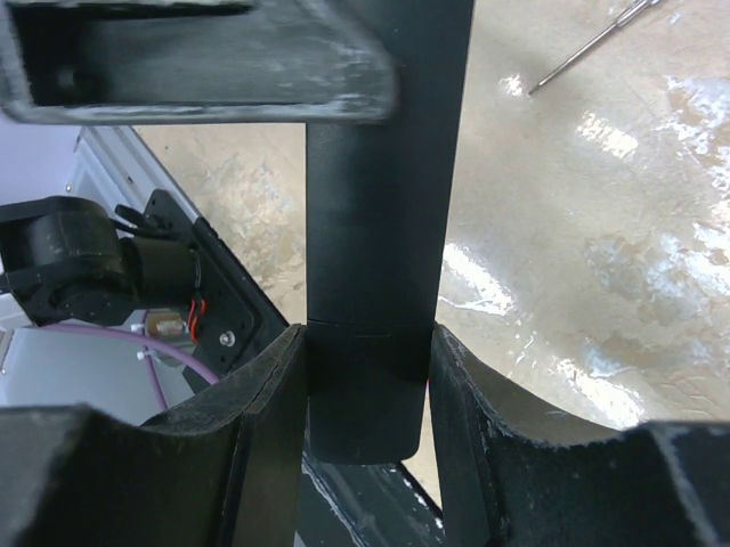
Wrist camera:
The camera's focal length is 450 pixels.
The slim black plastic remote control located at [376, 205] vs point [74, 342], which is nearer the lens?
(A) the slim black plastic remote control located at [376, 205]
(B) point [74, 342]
A

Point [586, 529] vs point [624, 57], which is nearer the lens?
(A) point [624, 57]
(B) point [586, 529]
B

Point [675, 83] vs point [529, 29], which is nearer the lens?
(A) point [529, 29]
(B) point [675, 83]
B

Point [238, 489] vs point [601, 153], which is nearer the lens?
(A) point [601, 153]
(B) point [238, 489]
B

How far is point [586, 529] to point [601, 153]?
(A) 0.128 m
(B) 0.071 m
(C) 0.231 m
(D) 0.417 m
C

